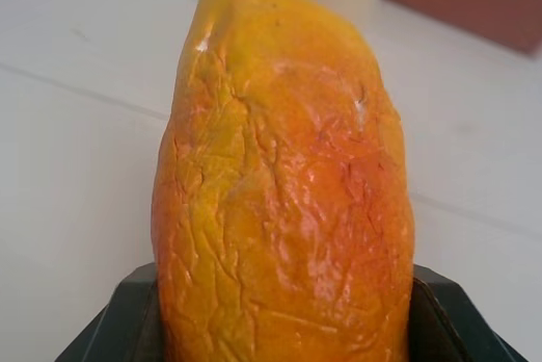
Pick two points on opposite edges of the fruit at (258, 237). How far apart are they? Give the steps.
Physical span ≈ 4.6 cm
Endpoints: (152, 237), (413, 237)
Apparent span = 413 − 152 = 261 px
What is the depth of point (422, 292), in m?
0.07
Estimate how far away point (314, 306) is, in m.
0.06
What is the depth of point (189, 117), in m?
0.07
